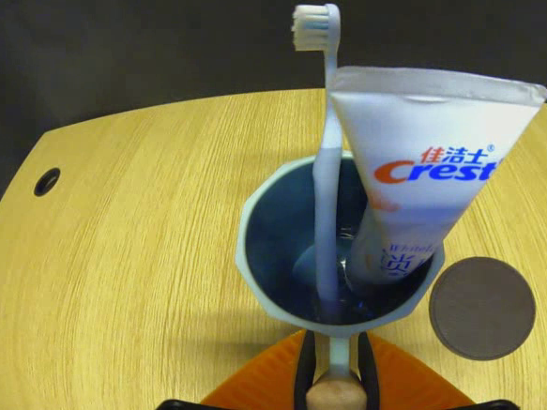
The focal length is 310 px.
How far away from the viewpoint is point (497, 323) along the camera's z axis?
0.159m

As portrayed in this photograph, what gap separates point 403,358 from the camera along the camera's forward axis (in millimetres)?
97

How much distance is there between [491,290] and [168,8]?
389mm

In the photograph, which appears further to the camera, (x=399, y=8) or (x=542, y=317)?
(x=399, y=8)

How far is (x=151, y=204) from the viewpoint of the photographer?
273 mm

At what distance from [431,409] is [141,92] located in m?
0.400

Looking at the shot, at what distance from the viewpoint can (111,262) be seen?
0.245 metres

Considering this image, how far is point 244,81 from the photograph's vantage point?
30.2 cm

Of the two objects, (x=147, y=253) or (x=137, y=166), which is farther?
(x=137, y=166)

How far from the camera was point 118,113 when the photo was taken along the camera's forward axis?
0.379 metres

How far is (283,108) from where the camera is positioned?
314mm

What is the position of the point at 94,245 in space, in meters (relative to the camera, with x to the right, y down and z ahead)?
(-0.181, 0.043, 0.258)

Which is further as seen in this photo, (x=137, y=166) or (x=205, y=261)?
(x=137, y=166)

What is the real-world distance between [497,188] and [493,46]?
0.172m

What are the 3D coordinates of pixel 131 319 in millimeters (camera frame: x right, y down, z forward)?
(-121, 103, 211)

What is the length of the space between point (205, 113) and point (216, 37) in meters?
0.107

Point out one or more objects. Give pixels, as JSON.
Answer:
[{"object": "toothbrush", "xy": [326, 174]}, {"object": "cup", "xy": [298, 278]}]

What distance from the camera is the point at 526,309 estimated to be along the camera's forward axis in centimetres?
15.6
